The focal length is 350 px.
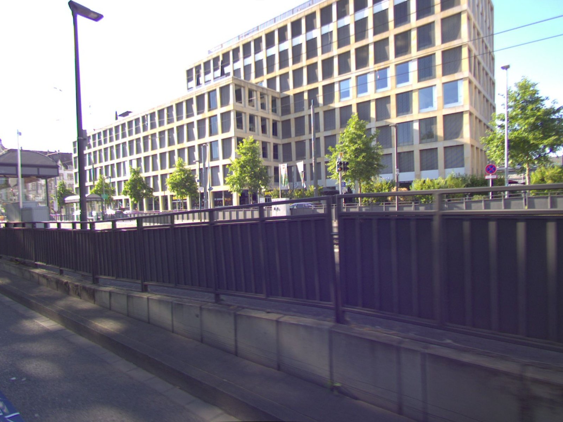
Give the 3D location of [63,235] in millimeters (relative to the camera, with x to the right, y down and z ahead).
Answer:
(-3854, 422, 5990)

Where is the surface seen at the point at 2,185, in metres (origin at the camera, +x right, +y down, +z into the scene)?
(-10.66, -0.94, 12.85)

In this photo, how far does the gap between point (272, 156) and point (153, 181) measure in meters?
23.1

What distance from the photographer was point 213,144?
52.9 metres

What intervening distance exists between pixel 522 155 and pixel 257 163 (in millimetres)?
24164

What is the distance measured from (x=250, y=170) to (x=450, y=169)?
2384 cm

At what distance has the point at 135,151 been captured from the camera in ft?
218

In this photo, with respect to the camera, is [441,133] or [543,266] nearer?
[543,266]

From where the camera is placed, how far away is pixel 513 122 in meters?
23.7

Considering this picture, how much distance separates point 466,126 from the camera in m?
41.5

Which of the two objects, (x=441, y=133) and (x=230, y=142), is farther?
(x=230, y=142)

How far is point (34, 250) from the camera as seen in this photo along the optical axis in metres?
6.91

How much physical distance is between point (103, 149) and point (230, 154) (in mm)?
39545

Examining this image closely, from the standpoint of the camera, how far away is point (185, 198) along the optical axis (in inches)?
1853

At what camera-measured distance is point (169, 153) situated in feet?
197

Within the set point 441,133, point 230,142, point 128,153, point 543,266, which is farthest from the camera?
point 128,153

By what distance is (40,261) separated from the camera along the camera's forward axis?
6761 mm

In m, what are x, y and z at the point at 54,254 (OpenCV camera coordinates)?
(-4.22, 0.78, 6.29)

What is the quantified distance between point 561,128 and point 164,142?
53.3m

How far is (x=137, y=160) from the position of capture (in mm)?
66078

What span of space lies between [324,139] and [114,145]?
148 feet

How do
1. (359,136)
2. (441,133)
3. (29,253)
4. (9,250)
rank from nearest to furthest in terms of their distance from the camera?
(29,253) → (9,250) → (359,136) → (441,133)

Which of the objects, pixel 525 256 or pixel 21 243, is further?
pixel 21 243
